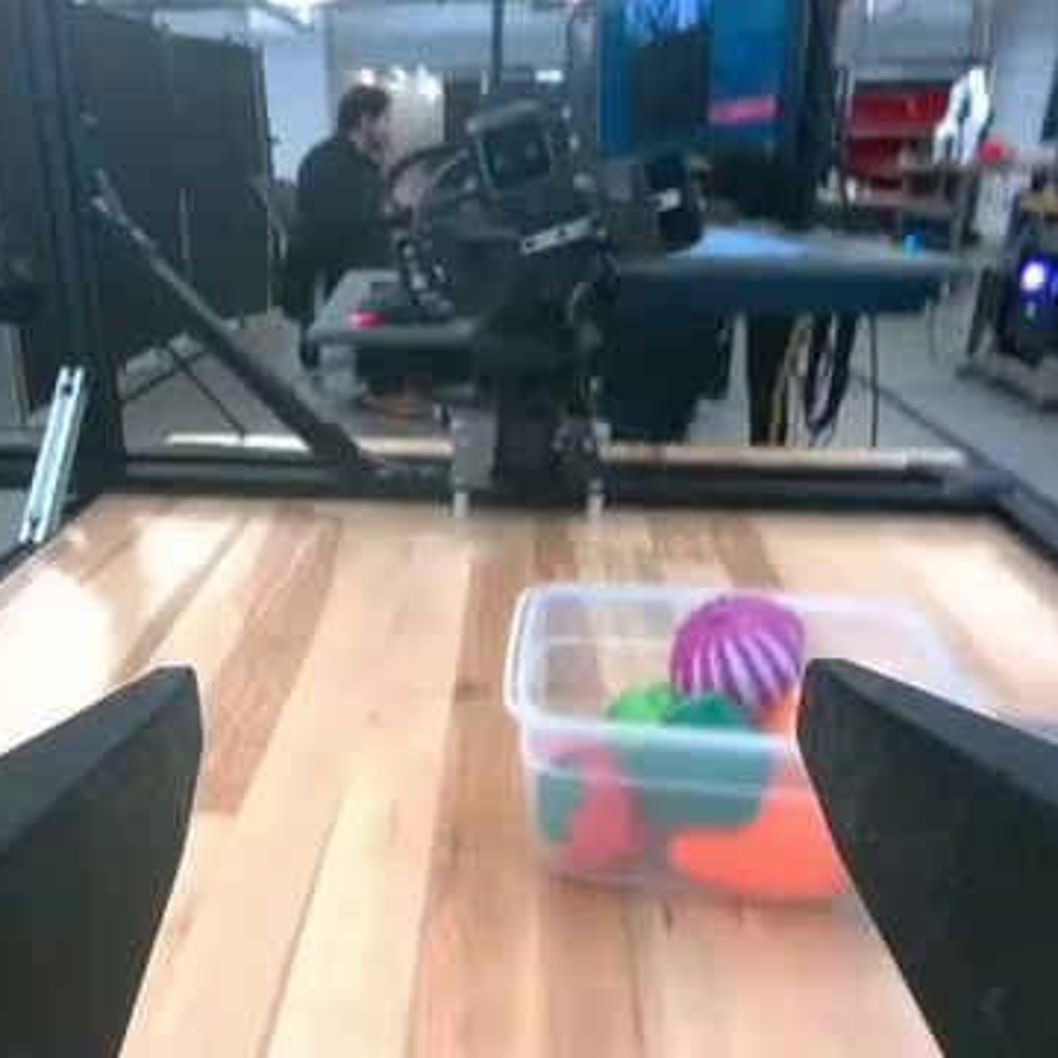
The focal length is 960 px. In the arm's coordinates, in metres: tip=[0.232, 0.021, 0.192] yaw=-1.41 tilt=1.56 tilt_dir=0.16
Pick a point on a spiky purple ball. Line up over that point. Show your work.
Spiky purple ball: at (739, 648)
Where the gripper would land: below the picture
Error right in the picture: about 0.127 m
Error up in the picture: about 0.245 m
Picture right, in the arm's axes = (cos(yaw), sin(yaw)) = (cos(-1.41), sin(-1.41)) = (0.160, -0.987)
Picture up, in the arm's axes = (-sin(yaw), cos(yaw)) = (0.987, 0.160)
Move = error right * picture right + error up * picture up = 0.127 * (0.160, -0.987) + 0.245 * (0.987, 0.160) = (0.262, -0.086) m
Target = tip + move = (0.232, 0.021) + (0.262, -0.086) = (0.494, -0.065) m
Length of the move = sqrt(0.262^2 + (-0.086)^2) = 0.276 m
Lined up before moving (within 0.02 m)? 0.276 >= 0.02, so no
